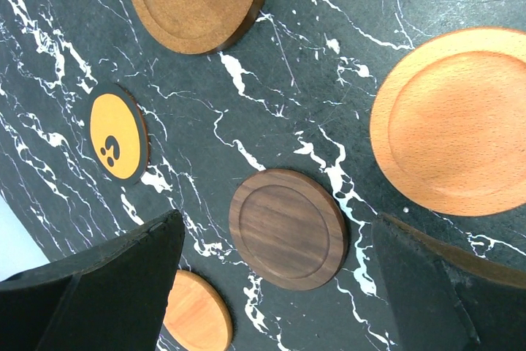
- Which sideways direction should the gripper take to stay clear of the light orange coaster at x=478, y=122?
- left
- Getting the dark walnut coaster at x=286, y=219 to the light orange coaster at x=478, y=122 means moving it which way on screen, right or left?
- right
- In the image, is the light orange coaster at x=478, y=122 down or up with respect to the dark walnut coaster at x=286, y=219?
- up
